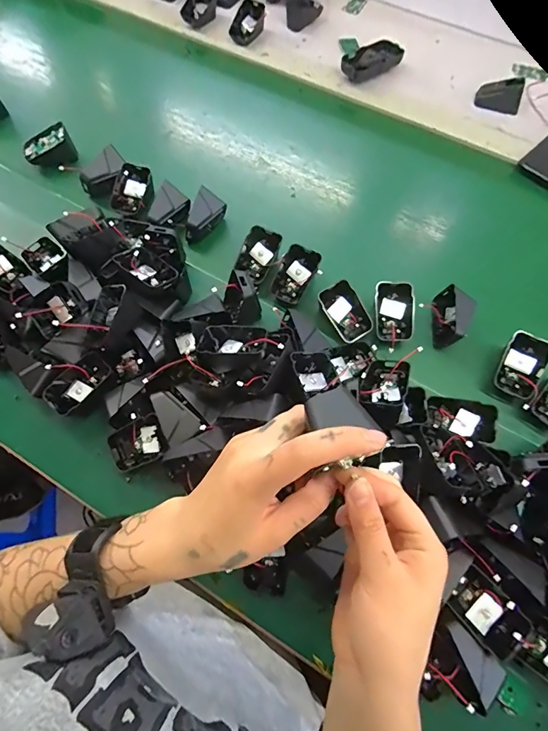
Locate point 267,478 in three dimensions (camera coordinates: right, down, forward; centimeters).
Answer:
(-0.3, 6.3, 21.7)

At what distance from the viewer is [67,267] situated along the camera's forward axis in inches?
18.47

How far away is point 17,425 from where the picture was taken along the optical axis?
44.4cm

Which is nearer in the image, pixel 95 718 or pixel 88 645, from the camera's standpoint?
pixel 95 718

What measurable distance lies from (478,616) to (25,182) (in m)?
0.804

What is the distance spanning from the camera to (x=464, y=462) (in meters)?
0.373

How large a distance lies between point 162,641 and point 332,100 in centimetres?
77.4

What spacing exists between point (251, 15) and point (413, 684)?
3.037ft

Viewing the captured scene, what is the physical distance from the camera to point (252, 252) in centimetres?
50.2

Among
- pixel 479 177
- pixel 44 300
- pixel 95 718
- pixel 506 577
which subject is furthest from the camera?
pixel 479 177

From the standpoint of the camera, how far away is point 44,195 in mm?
615

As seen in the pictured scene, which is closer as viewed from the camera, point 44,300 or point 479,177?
point 44,300

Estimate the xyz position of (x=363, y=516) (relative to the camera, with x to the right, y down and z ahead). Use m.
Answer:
(0.054, 0.091, 0.236)

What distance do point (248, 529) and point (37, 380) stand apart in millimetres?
311

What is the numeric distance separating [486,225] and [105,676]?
75.7 centimetres

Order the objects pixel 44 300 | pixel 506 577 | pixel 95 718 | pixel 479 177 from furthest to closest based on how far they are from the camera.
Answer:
1. pixel 479 177
2. pixel 44 300
3. pixel 506 577
4. pixel 95 718

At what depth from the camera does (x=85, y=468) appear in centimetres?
42.5

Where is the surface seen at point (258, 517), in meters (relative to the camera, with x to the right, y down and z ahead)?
(-0.009, 0.092, 0.238)

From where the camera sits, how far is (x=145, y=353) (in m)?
0.421

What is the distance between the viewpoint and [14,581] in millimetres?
293

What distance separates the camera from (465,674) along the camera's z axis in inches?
12.89

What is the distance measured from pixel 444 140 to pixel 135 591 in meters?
0.714

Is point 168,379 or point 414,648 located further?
point 168,379
